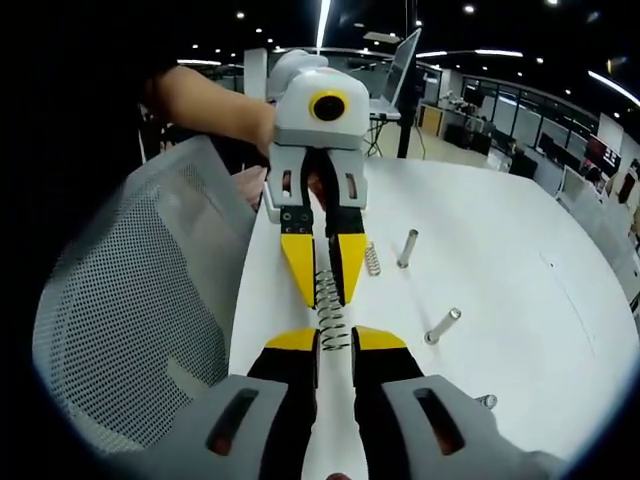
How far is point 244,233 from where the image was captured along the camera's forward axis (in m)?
0.324

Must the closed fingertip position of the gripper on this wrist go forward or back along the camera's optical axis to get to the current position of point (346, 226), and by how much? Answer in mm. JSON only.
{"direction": "forward", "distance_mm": 27}

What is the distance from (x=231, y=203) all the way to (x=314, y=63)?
246 mm

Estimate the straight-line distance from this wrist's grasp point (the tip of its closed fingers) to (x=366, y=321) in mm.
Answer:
99

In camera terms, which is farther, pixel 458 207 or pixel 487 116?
pixel 487 116

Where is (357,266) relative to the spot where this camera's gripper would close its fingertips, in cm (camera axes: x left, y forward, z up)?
(-1.6, 2.1, 4.1)

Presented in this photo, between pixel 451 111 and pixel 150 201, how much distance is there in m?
5.730

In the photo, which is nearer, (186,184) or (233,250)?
(186,184)

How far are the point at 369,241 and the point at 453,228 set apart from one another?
0.179 meters

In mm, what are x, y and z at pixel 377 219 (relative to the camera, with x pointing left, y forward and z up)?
(-84, 355, 30)

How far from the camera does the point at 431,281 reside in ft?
0.829

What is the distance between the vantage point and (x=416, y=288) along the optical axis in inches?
9.63

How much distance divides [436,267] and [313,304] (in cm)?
21.3

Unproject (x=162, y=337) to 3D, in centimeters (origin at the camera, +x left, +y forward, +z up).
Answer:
(16.0, 14.0, -9.7)

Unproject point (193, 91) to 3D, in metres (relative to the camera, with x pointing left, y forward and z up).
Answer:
(0.200, 0.211, 0.215)

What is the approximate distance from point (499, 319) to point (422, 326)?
0.401 ft

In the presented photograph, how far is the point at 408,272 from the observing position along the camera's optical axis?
0.266 meters

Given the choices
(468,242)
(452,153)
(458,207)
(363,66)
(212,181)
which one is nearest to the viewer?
(212,181)

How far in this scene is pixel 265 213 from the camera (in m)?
0.363

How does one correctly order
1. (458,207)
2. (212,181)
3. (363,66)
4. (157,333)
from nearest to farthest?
1. (157,333)
2. (212,181)
3. (458,207)
4. (363,66)

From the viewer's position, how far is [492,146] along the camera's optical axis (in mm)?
3943

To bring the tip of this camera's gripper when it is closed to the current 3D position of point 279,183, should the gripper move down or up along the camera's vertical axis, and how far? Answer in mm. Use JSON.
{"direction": "up", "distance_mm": 101}

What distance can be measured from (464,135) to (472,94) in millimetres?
1113

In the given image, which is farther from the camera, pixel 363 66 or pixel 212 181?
pixel 363 66

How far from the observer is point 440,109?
155.96 inches

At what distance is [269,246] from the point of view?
0.985 feet

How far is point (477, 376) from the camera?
0.482 feet
